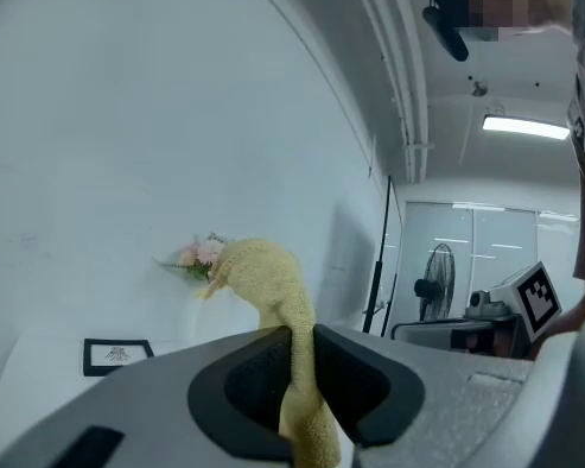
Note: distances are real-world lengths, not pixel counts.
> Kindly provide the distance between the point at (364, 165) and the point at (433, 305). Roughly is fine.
Straight line: 1.4 m.
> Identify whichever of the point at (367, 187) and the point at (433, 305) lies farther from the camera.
My answer is the point at (367, 187).
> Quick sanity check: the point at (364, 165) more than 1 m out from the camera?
Yep
